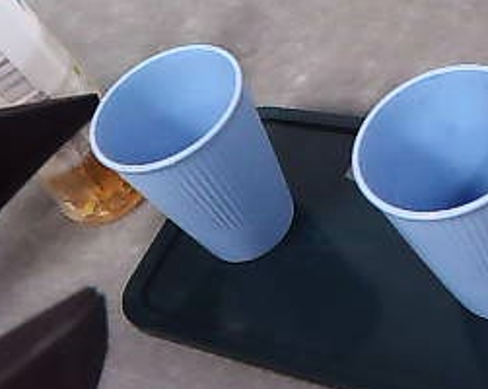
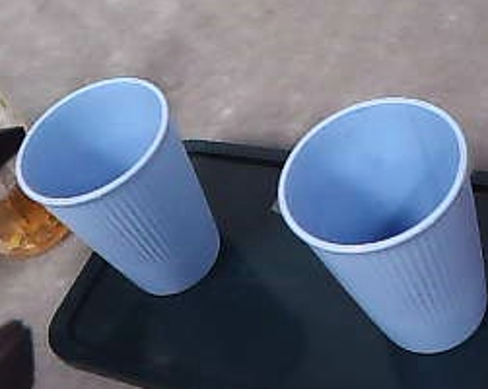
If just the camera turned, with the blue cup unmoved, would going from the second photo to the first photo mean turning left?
Yes
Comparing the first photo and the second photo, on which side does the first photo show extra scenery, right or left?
Left
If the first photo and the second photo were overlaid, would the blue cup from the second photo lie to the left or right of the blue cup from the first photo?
Left
